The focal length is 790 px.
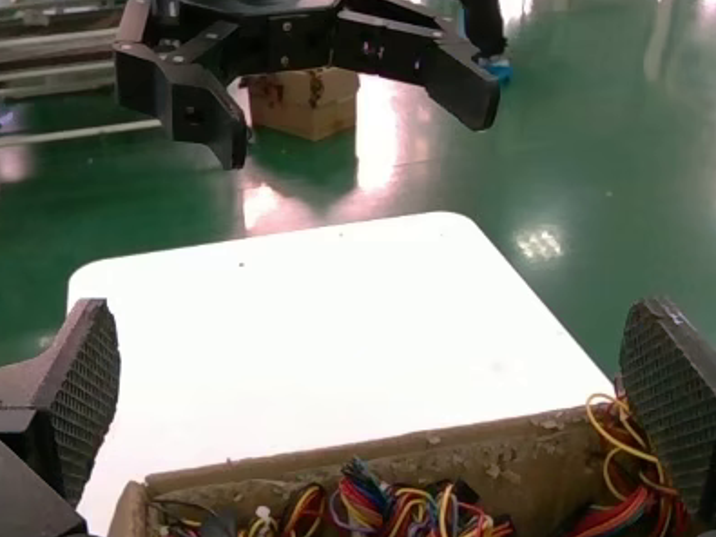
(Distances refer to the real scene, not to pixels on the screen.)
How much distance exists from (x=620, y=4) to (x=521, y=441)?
3.773m

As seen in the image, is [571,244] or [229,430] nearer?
[229,430]

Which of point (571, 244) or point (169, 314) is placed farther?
point (571, 244)

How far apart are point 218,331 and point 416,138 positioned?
1.799 m

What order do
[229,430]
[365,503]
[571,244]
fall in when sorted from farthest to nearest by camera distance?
[571,244] → [229,430] → [365,503]

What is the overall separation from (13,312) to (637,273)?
1474 millimetres

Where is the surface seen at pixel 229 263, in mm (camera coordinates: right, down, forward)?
(-163, -6, 991)

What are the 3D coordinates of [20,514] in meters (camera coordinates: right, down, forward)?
(-0.038, 0.028, 0.087)

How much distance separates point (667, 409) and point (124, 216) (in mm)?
2192

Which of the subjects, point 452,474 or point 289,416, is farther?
point 289,416

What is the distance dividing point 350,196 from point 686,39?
1.872 meters

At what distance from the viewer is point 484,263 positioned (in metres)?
0.995

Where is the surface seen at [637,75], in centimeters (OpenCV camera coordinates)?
(102.3, -71.1, 297.6)

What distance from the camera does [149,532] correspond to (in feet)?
1.198

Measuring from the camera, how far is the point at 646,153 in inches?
95.52

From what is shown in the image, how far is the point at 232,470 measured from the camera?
0.384 meters

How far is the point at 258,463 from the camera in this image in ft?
1.272

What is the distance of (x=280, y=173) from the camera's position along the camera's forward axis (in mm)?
2404

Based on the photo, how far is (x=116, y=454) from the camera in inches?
28.04

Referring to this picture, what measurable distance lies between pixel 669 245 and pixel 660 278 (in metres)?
0.157

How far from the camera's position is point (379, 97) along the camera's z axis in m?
2.889

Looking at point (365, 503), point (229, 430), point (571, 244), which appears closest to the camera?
point (365, 503)

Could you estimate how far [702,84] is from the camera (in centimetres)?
289.9
